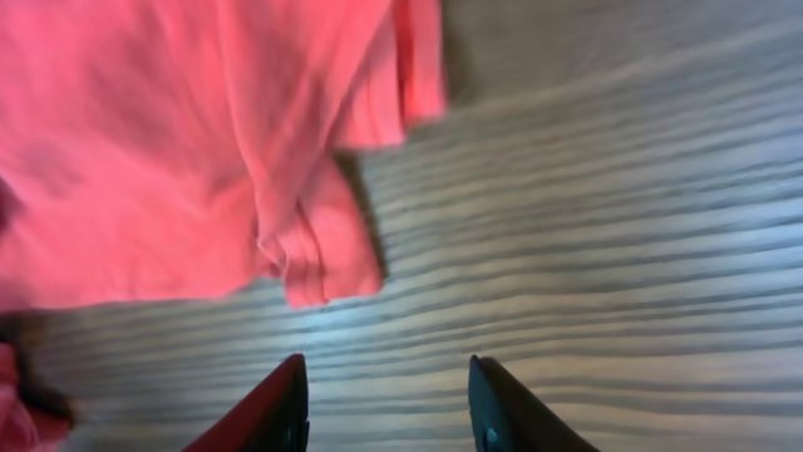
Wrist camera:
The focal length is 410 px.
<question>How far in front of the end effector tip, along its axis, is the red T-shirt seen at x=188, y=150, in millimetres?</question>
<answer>Close to 70 millimetres.</answer>
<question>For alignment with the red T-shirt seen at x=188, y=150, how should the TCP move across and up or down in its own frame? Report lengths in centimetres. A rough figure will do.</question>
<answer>Move the gripper 8 centimetres to the left and 4 centimetres up.</answer>
